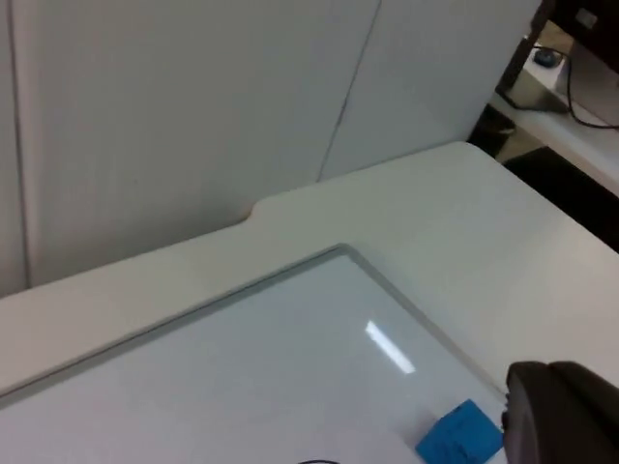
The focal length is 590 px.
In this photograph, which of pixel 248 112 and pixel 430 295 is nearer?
pixel 248 112

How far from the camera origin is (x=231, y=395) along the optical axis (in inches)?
21.18

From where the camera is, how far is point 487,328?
2.373ft

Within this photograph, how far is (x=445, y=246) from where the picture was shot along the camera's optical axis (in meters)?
0.82

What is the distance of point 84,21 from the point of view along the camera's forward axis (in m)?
0.45

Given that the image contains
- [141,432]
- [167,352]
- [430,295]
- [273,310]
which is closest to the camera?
[141,432]

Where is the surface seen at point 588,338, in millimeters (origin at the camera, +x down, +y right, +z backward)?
(124, 353, -767)

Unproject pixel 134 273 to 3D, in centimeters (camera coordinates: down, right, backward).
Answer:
(3.2, -18.5, -61.7)

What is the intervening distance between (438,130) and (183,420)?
0.68 metres

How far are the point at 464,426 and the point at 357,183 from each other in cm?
43.2

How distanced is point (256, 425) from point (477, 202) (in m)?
0.56

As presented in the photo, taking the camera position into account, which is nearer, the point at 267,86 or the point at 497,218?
the point at 267,86

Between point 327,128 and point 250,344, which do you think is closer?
point 250,344

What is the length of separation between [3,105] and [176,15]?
0.15 metres

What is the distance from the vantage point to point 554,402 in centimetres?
9.8

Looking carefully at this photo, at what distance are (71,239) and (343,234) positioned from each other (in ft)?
1.09

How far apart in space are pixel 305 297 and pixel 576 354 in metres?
0.35

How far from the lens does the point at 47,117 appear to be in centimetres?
47.9

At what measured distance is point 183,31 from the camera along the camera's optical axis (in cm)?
51.4

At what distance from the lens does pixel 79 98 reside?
19.16 inches

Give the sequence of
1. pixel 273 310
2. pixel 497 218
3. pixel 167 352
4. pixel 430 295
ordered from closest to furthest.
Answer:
pixel 167 352, pixel 273 310, pixel 430 295, pixel 497 218

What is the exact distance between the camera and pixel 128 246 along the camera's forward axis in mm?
659

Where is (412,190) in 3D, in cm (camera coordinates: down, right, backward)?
(-7.9, 15.1, -90.6)
